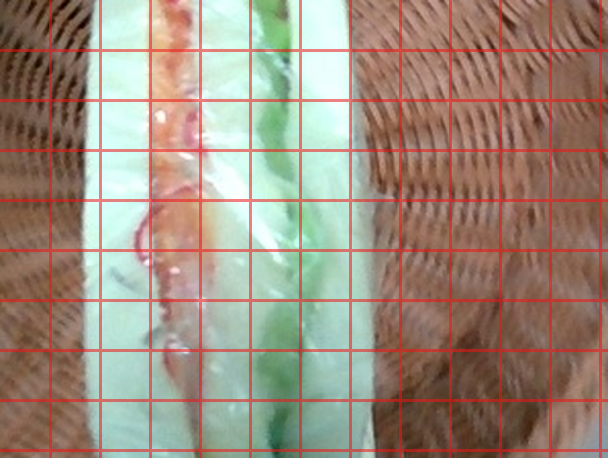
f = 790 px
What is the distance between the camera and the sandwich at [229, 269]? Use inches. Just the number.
4.2

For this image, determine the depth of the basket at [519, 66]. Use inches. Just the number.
10.8

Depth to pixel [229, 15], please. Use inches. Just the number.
4.4

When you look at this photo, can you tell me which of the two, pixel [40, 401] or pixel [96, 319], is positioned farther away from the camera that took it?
pixel [40, 401]

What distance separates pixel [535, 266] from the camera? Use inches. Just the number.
11.1

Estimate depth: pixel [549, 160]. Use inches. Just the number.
10.8

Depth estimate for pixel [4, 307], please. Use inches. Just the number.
12.6

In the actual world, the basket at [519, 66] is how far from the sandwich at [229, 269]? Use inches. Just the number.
7.8

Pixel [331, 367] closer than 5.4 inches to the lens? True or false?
True

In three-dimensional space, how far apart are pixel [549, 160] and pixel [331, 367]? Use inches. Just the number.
7.4

